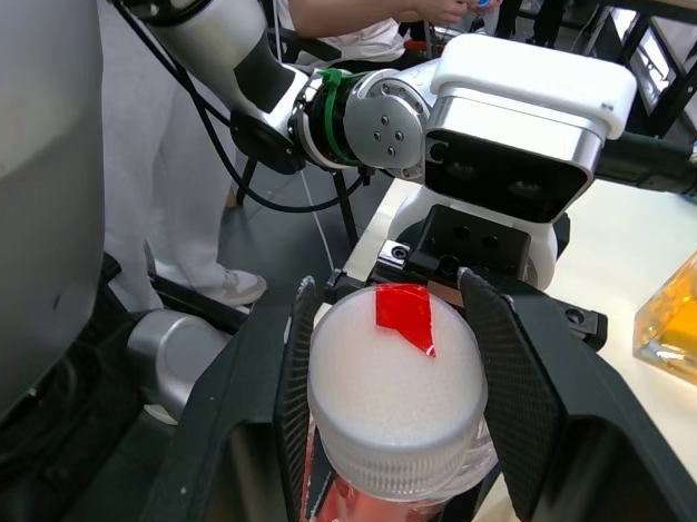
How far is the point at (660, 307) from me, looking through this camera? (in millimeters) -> 334 mm.
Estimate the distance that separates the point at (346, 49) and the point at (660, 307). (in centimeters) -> 88.2 cm.
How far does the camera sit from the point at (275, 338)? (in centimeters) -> 7.6 cm.
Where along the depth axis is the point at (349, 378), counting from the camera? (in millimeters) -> 87 mm.
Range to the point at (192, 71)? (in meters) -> 0.294 m.
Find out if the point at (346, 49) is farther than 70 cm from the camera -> Yep.
